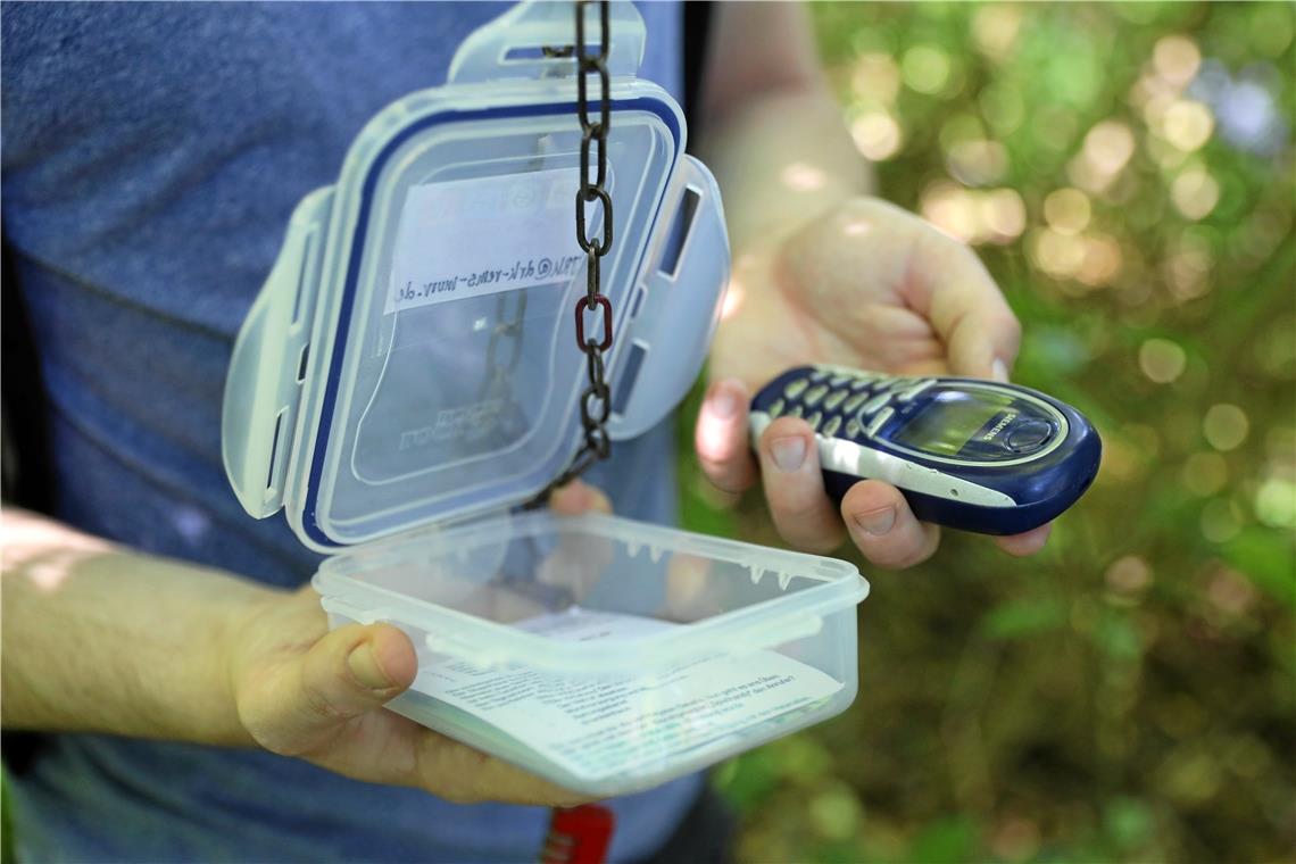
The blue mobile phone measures 45 millimetres across.
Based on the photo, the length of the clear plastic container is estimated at 153 millimetres.
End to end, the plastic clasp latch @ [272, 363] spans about 94 millimetres.
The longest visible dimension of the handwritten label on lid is 62 millimetres.
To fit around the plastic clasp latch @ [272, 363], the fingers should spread 21 millimetres.
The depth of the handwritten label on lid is 537 millimetres.
